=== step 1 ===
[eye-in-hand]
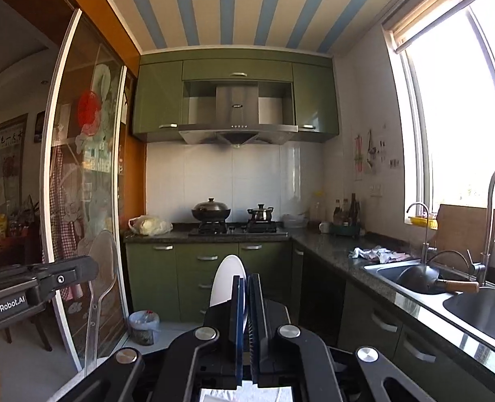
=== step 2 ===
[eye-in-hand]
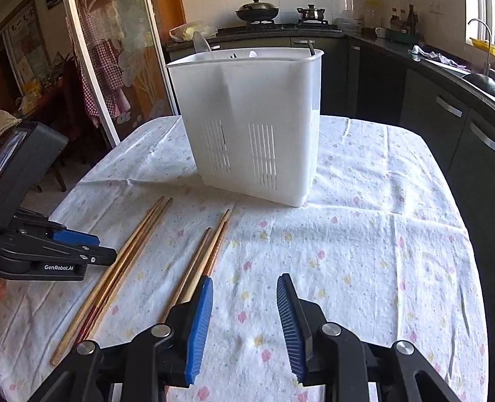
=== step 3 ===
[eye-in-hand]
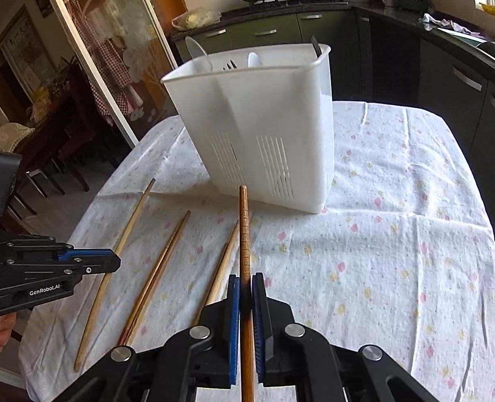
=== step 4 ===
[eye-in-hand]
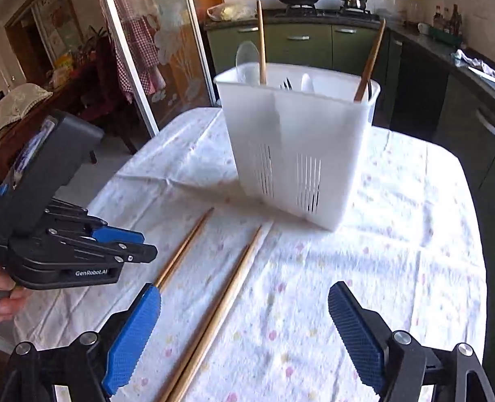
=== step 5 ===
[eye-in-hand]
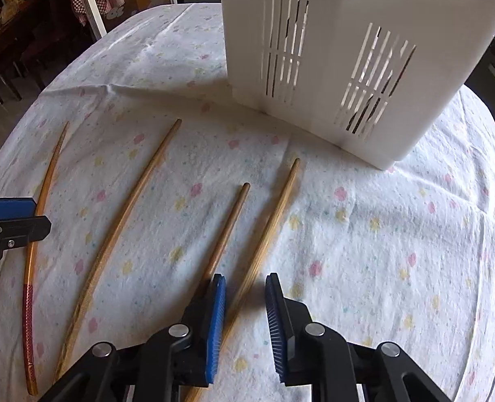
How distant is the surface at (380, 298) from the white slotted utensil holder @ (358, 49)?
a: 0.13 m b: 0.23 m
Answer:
a
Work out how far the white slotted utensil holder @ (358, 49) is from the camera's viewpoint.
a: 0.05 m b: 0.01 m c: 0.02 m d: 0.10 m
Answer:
d
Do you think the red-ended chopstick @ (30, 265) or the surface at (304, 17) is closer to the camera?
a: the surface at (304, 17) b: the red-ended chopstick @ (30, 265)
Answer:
a
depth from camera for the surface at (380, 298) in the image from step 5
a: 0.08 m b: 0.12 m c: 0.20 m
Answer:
b
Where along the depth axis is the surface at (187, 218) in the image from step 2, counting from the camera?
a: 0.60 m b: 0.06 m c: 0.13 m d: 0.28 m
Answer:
d
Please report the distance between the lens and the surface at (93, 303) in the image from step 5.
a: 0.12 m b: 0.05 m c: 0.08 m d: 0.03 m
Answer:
a
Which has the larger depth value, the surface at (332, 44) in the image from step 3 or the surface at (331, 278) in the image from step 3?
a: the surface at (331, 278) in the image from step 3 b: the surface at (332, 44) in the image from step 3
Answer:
b
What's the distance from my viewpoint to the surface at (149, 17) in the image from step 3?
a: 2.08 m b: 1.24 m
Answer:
b
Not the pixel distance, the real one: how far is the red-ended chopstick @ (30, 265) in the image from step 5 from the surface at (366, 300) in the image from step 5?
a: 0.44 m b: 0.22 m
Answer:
b
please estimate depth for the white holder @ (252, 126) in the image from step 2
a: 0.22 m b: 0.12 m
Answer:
a
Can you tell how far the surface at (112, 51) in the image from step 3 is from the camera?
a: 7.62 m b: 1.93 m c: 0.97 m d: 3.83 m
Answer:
c
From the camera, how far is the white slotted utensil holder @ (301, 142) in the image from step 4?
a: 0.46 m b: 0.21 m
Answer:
b
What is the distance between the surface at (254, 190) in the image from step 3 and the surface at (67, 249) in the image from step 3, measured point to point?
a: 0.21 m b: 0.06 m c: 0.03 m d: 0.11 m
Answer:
a
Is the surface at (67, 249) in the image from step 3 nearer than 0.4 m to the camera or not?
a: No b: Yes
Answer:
b
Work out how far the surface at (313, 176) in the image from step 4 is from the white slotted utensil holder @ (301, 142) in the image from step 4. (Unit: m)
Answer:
0.04 m
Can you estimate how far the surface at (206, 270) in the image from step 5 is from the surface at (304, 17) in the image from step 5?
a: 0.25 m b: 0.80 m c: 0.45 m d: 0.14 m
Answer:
d
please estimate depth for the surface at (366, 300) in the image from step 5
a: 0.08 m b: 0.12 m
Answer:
b
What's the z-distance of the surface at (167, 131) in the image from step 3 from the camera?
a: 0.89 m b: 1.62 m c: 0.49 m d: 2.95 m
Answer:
c
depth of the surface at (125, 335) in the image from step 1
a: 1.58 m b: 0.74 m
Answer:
a
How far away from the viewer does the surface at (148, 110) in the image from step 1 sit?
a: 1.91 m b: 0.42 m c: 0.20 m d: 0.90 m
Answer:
a
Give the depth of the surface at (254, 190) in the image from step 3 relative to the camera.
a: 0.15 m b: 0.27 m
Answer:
b
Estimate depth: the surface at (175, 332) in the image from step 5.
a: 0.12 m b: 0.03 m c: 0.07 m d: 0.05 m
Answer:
c
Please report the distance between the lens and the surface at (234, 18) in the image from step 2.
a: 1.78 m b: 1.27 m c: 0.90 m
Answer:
a
